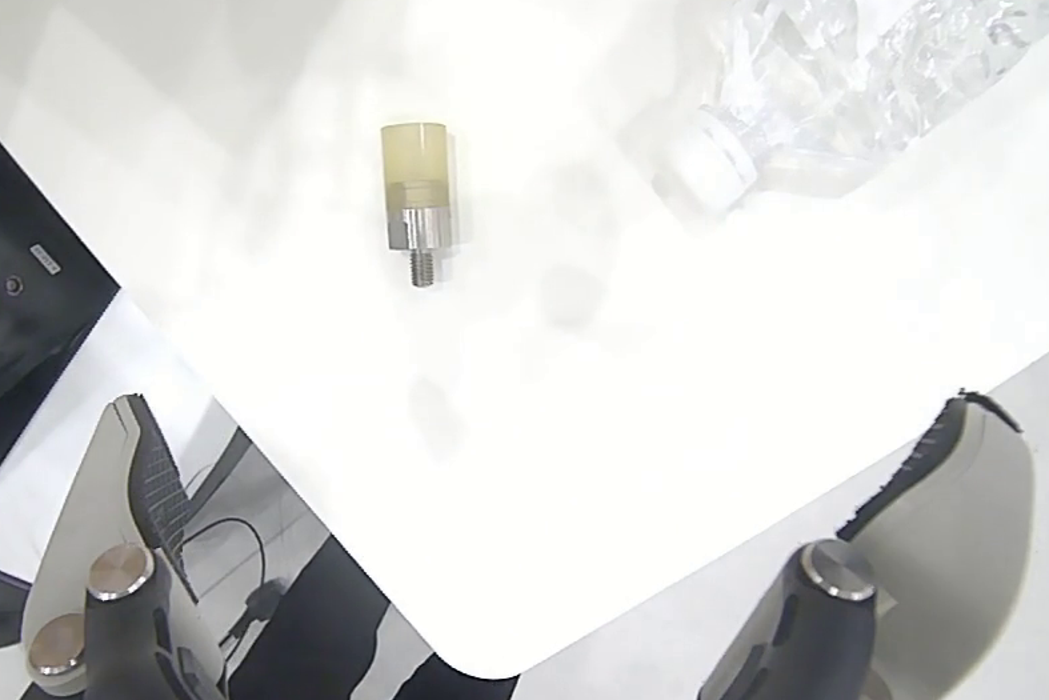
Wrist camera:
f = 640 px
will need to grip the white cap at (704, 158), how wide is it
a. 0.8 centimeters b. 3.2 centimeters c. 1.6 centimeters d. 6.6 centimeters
b

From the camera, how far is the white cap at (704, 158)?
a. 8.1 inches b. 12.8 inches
a

